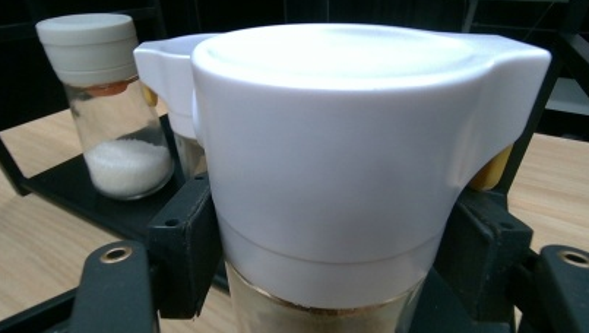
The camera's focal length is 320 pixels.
**Order the jar at 336,161 and pixel 243,284 by distance to the camera: which is closest?
[1] the jar at 336,161
[2] pixel 243,284**
[1]

**Depth to pixel 456,268, please.
[1] 75 mm
[2] 155 mm**
[1]

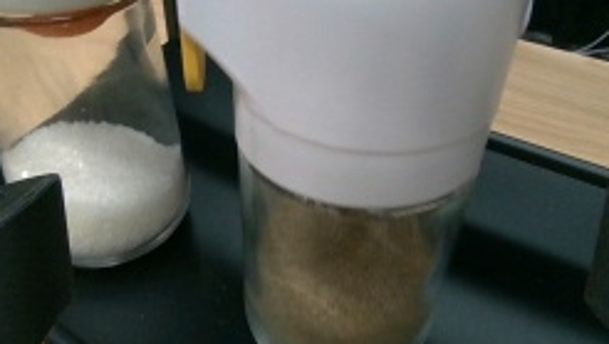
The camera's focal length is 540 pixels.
**Order the brown jar at 355,167 and pixel 206,310 by distance to the camera: which is closest?
[1] pixel 206,310
[2] the brown jar at 355,167**
[2]

**Depth to pixel 563,280, please.
[1] 345 mm
[2] 203 mm
[3] 586 mm**
[2]

